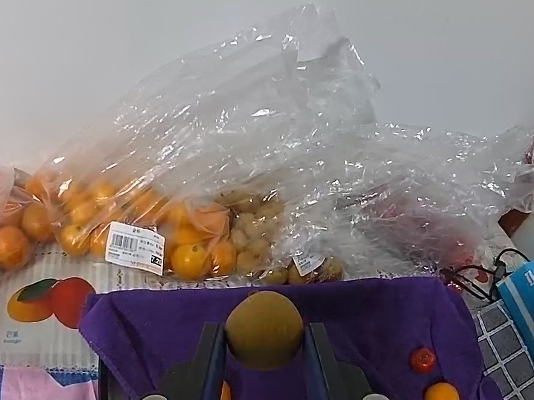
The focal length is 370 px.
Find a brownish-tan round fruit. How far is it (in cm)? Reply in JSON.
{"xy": [264, 328], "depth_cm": 11.0}
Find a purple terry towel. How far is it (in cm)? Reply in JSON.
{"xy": [141, 331], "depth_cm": 26.4}
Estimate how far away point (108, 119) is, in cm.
26.5
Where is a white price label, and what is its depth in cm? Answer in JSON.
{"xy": [130, 247], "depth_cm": 30.4}
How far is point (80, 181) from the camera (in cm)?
29.4
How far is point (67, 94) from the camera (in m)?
0.29
